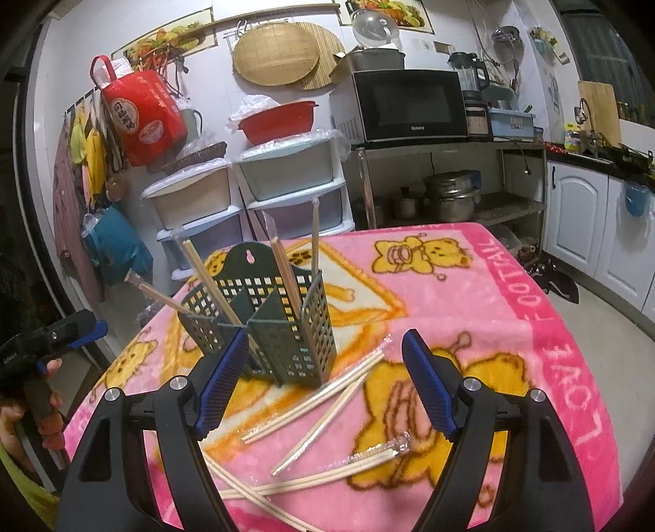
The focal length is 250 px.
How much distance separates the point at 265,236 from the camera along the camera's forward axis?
880 mm

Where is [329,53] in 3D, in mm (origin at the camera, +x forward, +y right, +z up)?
(846, 22, 1000)

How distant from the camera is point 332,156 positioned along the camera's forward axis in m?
0.788

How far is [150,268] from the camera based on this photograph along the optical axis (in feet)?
3.414

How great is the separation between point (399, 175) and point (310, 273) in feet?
3.609

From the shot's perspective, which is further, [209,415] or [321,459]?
[321,459]

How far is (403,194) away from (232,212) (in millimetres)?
769

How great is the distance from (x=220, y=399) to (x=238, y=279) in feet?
0.841

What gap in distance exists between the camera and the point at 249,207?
2.616 feet

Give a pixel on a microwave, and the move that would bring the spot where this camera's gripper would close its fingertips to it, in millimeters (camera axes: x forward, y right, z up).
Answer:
(409, 107), offset (558, 287, 585)

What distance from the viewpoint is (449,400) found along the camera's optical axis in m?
0.067

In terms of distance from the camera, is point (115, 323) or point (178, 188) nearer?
point (178, 188)

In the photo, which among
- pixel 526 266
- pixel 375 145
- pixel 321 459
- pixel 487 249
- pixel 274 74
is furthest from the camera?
pixel 526 266

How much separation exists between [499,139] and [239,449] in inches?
54.55

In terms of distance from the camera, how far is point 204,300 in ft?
1.060

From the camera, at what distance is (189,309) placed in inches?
11.39

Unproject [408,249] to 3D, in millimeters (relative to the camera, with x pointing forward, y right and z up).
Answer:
(543, 188, 43)

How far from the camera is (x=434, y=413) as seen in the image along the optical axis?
0.236 feet
